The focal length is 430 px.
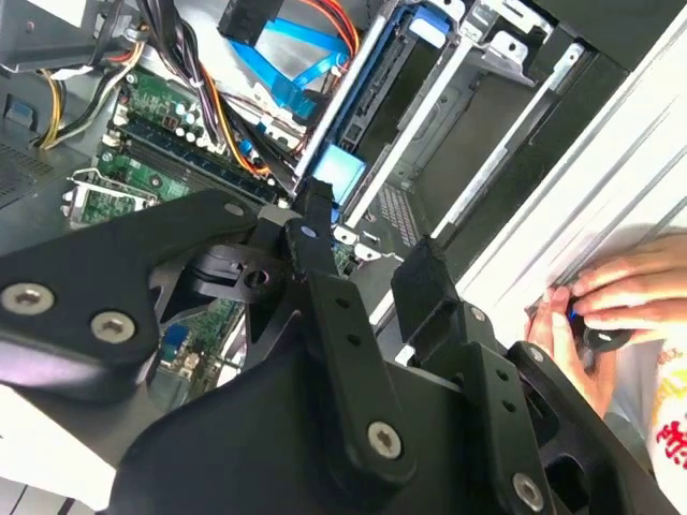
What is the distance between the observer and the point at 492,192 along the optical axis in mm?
207

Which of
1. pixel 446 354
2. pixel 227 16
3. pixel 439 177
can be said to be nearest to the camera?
pixel 446 354

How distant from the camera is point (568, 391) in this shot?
10.4 cm

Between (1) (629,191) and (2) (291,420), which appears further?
(1) (629,191)

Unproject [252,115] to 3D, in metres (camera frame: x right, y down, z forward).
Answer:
(-0.064, -0.101, 0.305)

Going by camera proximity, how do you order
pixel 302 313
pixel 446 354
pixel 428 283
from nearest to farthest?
pixel 302 313
pixel 446 354
pixel 428 283

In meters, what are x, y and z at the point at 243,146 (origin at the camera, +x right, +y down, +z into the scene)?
(-0.073, -0.082, 0.318)

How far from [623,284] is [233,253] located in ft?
1.313

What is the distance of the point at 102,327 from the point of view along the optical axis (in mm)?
62

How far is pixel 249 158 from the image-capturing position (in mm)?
335

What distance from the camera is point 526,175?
0.202 m

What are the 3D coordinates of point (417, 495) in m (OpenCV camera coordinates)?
(0.011, 0.036, 0.063)

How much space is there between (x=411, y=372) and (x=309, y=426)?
2.9 cm

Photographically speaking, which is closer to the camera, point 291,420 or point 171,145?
point 291,420

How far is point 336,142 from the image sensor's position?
21.9 centimetres

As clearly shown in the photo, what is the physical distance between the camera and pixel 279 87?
0.176 meters

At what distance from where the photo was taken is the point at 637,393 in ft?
2.097

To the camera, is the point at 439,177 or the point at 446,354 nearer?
the point at 446,354

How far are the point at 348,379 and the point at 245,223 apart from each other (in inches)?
1.99

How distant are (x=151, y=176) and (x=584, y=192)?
39.1 centimetres

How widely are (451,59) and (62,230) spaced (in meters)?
0.363

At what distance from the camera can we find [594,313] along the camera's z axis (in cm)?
39.7

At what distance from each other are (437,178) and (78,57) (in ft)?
0.816
